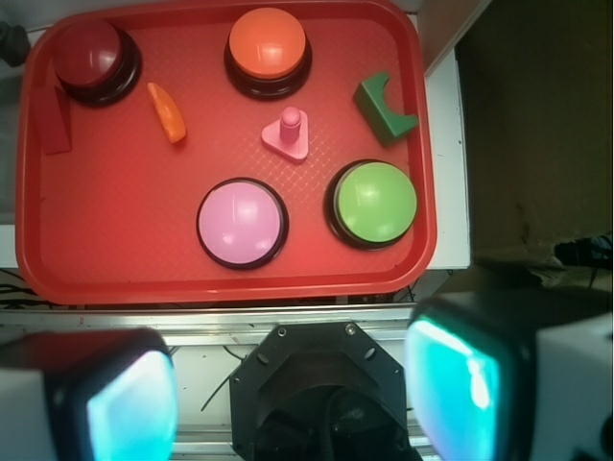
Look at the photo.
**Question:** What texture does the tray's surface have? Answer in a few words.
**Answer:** A fine raised diamond-like pattern

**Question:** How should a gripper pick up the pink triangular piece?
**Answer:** Grasp it by the upright knob and lift it straight up.

**Question:** Does the red button at x=90, y=57 fall at a range of less than 5 inches from the camera? Yes or no?
**Answer:** No

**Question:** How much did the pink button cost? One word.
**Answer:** Unknown

